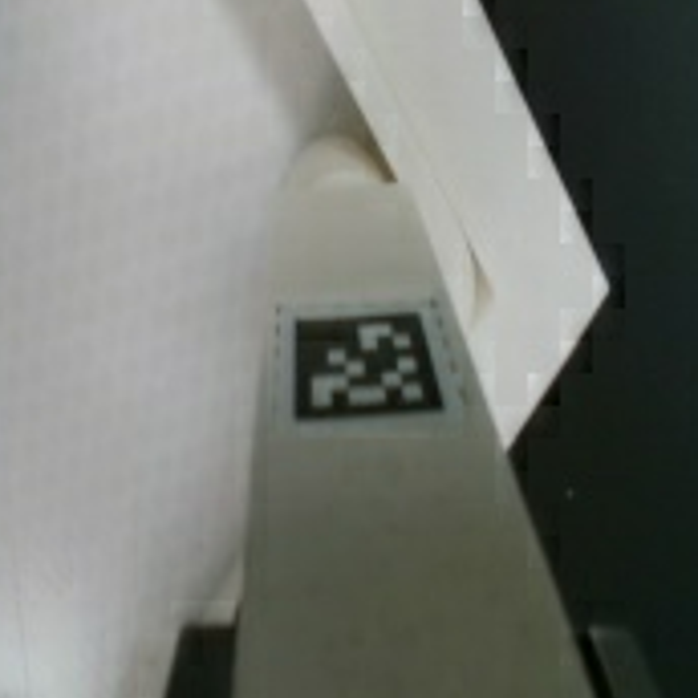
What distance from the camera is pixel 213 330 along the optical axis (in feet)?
0.579

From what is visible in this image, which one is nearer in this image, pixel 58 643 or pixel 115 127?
pixel 115 127

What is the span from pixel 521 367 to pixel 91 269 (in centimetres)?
11.2

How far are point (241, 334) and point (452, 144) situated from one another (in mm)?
67

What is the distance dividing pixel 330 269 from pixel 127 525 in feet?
0.326

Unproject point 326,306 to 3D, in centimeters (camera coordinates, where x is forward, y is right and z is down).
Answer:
(11.1, -0.4, -0.4)

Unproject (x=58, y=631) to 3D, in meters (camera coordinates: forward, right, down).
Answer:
(0.189, -0.086, 0.047)

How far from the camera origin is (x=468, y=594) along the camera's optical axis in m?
0.077

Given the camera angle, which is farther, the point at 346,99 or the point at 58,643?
the point at 58,643

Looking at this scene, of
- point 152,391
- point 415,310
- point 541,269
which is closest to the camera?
point 415,310

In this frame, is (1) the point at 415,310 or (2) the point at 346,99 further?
(2) the point at 346,99

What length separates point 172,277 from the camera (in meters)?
0.172

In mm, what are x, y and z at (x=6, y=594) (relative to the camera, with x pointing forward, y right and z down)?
(185, -99, 40)

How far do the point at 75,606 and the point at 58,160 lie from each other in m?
0.075

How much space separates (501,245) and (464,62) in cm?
2.6

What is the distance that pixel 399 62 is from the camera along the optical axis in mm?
142

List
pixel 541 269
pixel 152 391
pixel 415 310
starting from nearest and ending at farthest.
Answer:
pixel 415 310 < pixel 541 269 < pixel 152 391

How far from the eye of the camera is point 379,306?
4.62 inches

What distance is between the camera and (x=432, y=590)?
0.256 ft

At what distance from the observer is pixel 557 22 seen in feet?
0.560

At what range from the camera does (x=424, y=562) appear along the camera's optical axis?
0.081 meters

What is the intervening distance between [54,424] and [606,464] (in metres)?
0.162

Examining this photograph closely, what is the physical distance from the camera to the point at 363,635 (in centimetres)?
7.3
